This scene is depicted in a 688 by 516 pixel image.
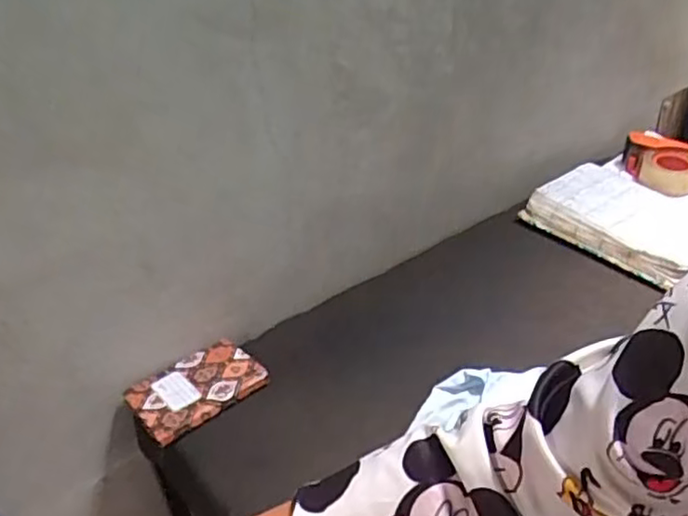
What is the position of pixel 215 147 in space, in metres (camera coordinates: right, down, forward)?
(-0.157, -0.135, 0.792)

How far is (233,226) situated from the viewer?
0.857 meters

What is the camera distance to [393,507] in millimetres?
368

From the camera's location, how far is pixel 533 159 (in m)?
1.228

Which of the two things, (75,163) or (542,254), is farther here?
(542,254)

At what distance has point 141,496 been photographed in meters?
0.901

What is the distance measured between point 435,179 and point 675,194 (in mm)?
434

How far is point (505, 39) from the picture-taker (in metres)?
0.994

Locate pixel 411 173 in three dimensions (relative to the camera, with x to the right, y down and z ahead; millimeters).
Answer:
(107, -133, 1010)

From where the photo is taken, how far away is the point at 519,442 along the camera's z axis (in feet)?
1.098

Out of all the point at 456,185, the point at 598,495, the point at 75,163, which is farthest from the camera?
the point at 456,185

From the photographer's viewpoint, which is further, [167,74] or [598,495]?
[167,74]

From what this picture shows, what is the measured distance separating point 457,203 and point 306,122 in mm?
369

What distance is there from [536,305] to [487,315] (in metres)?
0.075

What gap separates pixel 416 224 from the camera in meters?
1.068

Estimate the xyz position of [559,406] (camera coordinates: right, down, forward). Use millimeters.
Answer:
(117, 80, 343)

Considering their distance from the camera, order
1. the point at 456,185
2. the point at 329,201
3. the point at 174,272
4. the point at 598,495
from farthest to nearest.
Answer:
the point at 456,185 > the point at 329,201 > the point at 174,272 > the point at 598,495

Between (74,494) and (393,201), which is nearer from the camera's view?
(74,494)

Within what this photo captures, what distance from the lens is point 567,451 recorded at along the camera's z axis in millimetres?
318

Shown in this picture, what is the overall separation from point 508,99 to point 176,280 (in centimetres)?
63.5

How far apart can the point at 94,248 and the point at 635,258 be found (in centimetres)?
77.1

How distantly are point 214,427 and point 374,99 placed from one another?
1.585 feet

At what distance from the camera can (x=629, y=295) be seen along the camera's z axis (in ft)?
2.972
